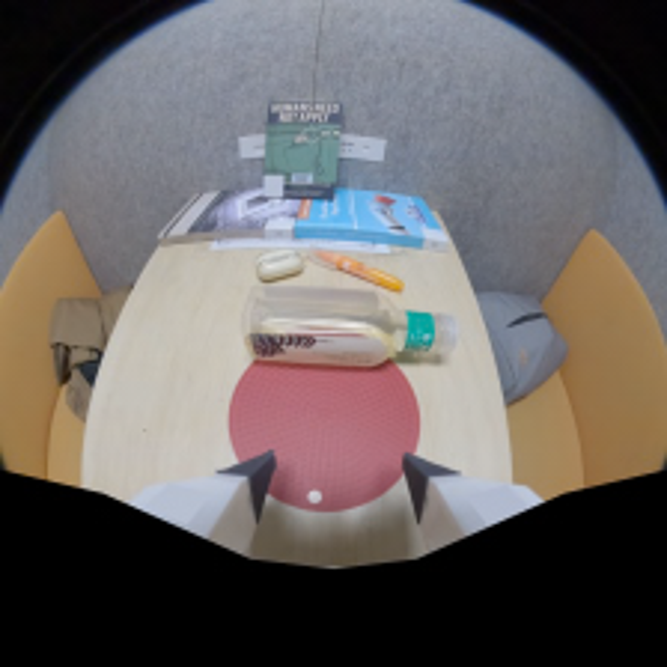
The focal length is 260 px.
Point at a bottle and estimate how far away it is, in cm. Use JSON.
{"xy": [281, 323], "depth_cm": 21.3}
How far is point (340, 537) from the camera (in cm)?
15.7
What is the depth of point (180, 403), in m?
0.217
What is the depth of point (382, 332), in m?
0.220
